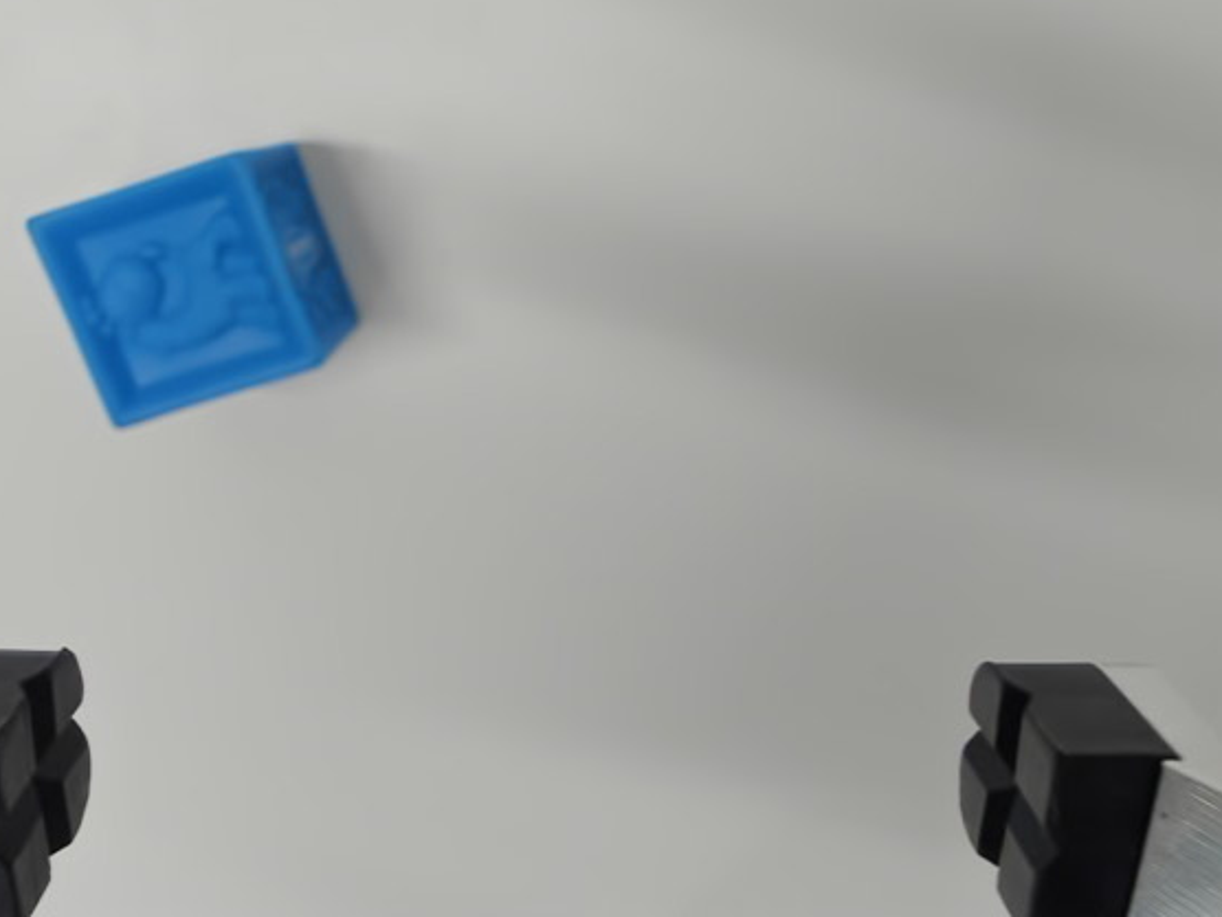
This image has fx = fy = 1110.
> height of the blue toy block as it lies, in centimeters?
5.1 centimetres
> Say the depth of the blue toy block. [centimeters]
26.9 centimetres
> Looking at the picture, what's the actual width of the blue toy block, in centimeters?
6.8 centimetres
